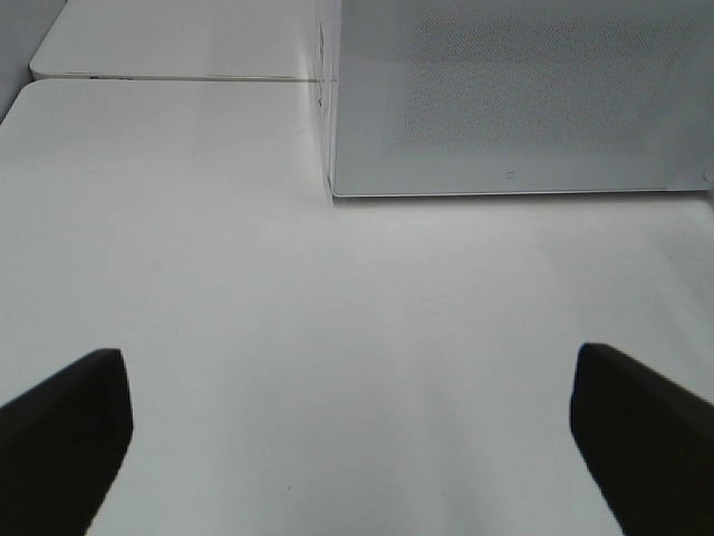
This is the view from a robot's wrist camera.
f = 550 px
### My fingers need to get to the microwave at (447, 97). Left or right, up or down, forward or back, by how much each?
A) left by 83 mm, down by 23 mm, forward by 369 mm
B) right by 83 mm, down by 23 mm, forward by 369 mm
C) left by 83 mm, up by 23 mm, forward by 369 mm
D) right by 83 mm, up by 23 mm, forward by 369 mm
D)

